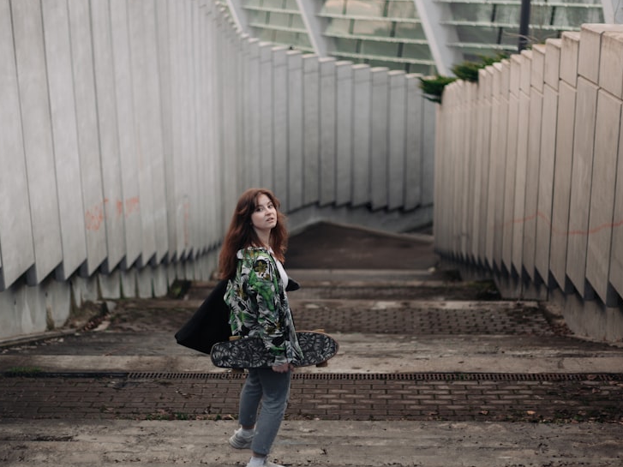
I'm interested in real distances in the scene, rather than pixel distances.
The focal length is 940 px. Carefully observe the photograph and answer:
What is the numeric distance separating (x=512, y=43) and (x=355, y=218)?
22.2 feet

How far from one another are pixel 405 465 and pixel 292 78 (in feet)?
69.1

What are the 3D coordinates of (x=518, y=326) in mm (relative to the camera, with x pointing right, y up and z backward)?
(2069, -937, -9519)

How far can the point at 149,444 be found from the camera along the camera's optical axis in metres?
5.10

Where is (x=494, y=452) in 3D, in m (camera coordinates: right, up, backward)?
(0.96, -1.14, -4.96)

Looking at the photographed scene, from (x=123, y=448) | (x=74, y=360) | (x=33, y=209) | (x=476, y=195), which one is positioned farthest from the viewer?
(x=476, y=195)

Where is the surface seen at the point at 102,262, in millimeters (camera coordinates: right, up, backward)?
(-2298, -321, -10215)

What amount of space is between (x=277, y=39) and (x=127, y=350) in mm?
31367

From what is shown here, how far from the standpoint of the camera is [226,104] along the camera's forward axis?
59.4 ft

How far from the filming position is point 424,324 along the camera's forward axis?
988 centimetres

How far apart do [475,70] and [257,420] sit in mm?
12515

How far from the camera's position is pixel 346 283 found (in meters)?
15.0

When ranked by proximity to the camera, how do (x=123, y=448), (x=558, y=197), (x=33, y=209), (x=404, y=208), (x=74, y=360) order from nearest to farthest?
(x=123, y=448) < (x=74, y=360) < (x=33, y=209) < (x=558, y=197) < (x=404, y=208)

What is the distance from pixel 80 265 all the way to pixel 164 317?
4.16 feet

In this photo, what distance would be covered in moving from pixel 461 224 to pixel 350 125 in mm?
9411

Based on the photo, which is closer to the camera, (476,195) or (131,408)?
(131,408)

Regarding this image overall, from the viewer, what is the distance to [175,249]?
554 inches

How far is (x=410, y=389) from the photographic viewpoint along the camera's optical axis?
6190mm

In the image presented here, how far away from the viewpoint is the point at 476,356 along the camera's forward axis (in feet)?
23.0

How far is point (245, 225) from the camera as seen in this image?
4.69 meters

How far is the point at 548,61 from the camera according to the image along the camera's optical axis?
10.3 metres

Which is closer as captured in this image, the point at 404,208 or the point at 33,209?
the point at 33,209
